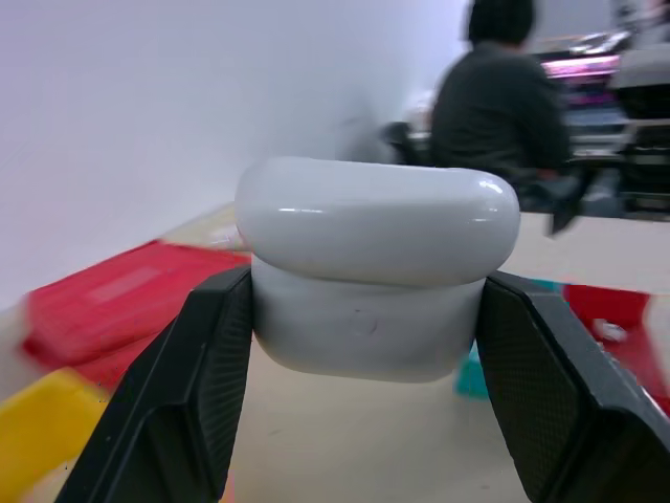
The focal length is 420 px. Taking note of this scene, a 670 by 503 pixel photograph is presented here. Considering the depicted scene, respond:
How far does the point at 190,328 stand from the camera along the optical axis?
0.069 m

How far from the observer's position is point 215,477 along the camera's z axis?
67 millimetres

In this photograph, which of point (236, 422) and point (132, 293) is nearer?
point (236, 422)

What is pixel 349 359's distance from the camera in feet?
0.292

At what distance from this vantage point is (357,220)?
7.5 cm

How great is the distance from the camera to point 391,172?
0.260 feet

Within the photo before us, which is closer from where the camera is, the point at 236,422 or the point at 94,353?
the point at 236,422

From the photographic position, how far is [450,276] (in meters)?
0.078

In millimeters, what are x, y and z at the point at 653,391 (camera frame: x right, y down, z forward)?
(249, 108, 315)

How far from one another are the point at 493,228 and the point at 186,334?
5.6cm

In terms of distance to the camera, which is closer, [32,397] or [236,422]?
[236,422]

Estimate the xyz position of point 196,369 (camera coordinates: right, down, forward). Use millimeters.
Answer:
(-20, 18, 62)

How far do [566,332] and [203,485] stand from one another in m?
0.064

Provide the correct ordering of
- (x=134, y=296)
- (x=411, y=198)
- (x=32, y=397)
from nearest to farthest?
(x=411, y=198) < (x=32, y=397) < (x=134, y=296)

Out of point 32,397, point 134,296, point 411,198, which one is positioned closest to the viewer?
point 411,198

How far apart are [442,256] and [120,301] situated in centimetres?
41.6

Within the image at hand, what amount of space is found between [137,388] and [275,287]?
34mm

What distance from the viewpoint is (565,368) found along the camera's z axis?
6.1cm

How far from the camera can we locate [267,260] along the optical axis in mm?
82

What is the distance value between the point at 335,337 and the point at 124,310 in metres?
0.369

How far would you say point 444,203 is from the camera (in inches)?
2.91

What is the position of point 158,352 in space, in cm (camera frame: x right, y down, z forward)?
(-2.7, 1.6, 6.5)
